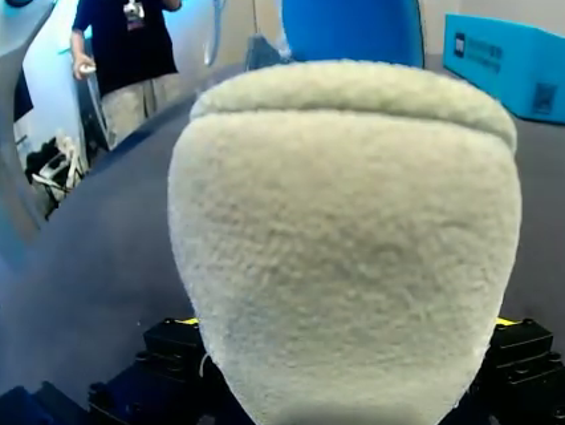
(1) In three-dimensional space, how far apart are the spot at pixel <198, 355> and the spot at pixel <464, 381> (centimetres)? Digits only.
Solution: 7.3
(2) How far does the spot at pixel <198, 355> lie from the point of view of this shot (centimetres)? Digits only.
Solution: 7.3
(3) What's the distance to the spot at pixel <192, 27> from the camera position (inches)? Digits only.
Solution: 63.1
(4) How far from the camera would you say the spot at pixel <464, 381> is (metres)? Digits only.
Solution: 0.050
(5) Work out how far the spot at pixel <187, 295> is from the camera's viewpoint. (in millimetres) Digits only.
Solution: 160
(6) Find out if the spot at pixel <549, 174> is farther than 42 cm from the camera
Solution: nope
